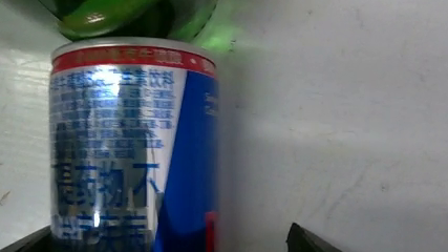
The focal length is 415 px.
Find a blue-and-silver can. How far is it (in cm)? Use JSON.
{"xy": [128, 210], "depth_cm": 10.6}
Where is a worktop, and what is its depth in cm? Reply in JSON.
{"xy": [348, 95], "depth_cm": 14.6}
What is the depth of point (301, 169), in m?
0.150
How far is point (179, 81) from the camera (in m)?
0.109
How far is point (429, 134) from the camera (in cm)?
14.3
